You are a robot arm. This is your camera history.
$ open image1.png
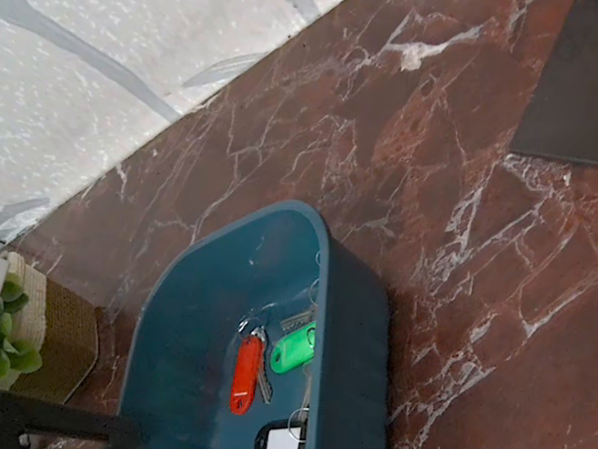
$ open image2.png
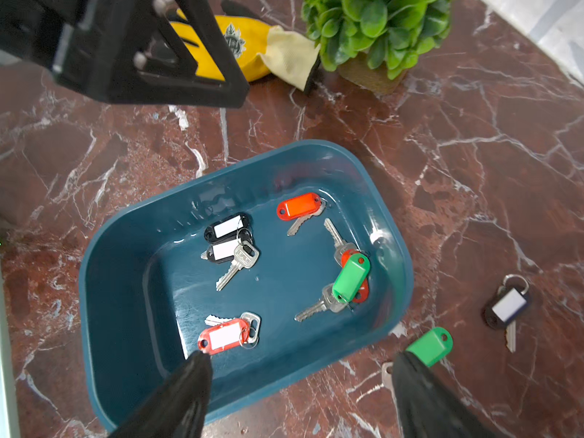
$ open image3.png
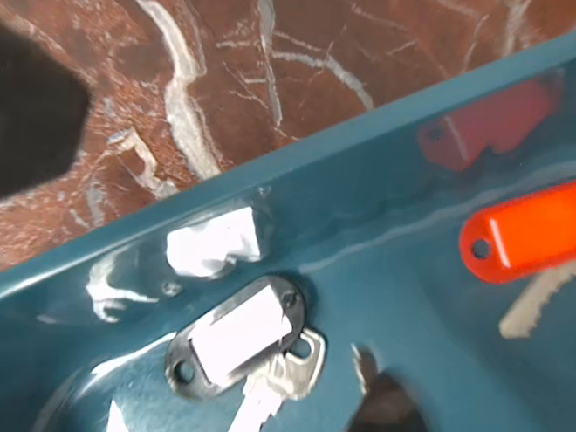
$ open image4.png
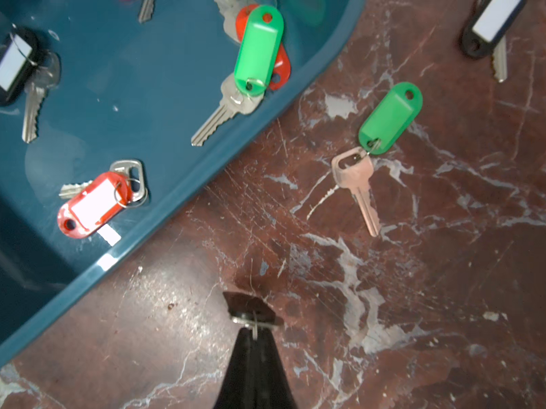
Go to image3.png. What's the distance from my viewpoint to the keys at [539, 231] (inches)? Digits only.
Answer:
6.7
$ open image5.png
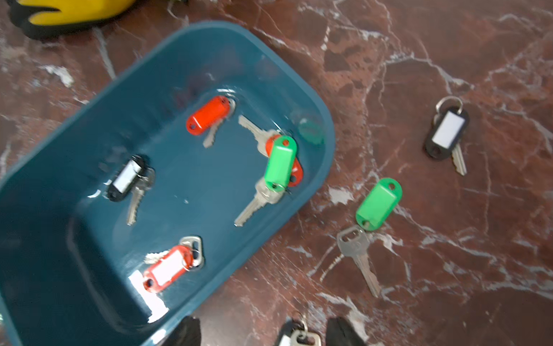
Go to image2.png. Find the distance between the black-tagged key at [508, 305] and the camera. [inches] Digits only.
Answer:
8.7
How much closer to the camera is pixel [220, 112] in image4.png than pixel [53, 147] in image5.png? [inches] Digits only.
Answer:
1.5
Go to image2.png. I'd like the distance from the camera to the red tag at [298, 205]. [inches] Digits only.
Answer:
10.5
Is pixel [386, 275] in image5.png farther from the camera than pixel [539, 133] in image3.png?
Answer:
Yes
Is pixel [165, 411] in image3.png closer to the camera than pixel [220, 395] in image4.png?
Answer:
No
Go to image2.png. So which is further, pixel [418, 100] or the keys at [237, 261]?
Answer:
pixel [418, 100]
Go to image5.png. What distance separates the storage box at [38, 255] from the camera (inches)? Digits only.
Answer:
7.0
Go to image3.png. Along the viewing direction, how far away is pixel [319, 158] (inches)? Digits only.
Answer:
4.9
